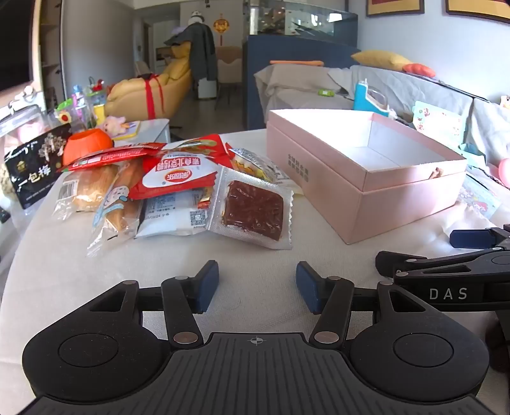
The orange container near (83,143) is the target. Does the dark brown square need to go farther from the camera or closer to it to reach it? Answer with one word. farther
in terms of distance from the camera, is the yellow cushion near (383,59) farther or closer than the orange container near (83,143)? farther
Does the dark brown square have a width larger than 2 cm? yes
